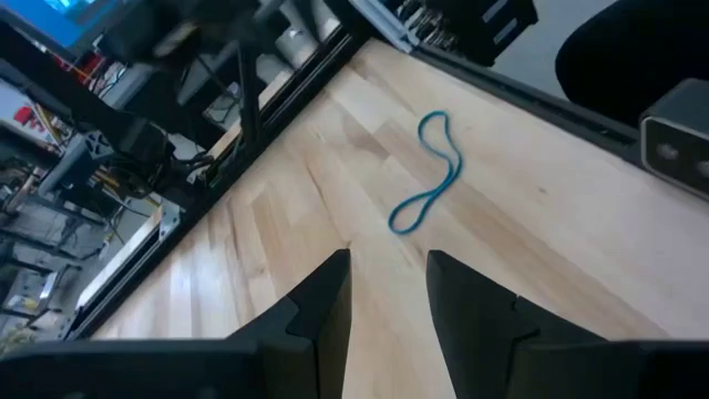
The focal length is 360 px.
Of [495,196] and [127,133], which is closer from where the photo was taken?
[495,196]

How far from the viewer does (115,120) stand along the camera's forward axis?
1.484 ft

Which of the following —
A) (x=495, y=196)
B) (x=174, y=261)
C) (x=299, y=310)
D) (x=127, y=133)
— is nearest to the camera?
(x=299, y=310)

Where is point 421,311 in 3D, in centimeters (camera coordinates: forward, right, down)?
(25.1, 4.5, 7.6)

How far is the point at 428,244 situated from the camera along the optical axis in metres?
0.275

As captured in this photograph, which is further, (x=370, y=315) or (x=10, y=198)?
(x=10, y=198)

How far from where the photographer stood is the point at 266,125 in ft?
1.708

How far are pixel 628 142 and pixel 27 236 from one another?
16.931ft

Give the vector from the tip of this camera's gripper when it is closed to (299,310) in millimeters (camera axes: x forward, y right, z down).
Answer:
(-41, -21, 1)

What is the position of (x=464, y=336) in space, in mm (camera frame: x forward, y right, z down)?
(78, 23, 29)

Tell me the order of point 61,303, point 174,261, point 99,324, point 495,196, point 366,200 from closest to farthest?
point 495,196 → point 366,200 → point 174,261 → point 99,324 → point 61,303

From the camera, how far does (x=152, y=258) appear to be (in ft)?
1.862

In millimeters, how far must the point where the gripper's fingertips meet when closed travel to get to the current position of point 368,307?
182

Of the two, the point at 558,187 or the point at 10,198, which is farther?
the point at 10,198

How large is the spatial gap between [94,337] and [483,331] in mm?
727

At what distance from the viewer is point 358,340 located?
0.890 ft

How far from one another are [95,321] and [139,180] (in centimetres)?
29.3

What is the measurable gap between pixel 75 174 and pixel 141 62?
81.0 centimetres

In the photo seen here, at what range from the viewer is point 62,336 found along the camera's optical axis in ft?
2.084

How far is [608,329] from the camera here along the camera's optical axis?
181 millimetres

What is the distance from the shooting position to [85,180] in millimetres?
883

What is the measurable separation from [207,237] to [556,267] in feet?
1.469

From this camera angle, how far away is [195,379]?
36 millimetres

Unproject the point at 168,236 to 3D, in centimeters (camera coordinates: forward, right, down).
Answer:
(55.6, -29.4, 5.3)

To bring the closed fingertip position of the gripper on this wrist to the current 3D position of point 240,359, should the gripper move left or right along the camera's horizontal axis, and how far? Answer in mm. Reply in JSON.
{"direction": "left", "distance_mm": 22}

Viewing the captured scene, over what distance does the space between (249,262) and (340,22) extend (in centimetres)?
33.5

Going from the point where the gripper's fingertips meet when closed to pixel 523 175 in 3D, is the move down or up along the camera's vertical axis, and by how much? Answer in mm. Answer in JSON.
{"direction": "up", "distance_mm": 38}
